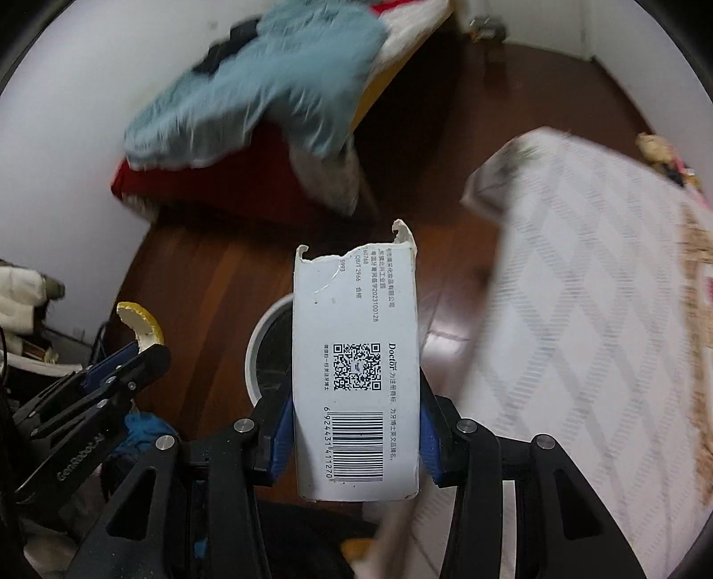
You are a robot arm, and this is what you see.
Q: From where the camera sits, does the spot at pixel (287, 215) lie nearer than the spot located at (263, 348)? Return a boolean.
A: False
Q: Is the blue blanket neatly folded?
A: No, it is lying in a rumpled heap.
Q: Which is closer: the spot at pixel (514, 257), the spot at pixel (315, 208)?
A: The spot at pixel (514, 257).
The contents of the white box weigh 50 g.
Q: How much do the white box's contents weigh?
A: 50 g
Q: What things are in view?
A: A white box held in a black gripper, a bed with a blue blanket, a table with a patterned white cover, a round-rimmed container and a wooden floor.
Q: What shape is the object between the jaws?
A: a rectangular box
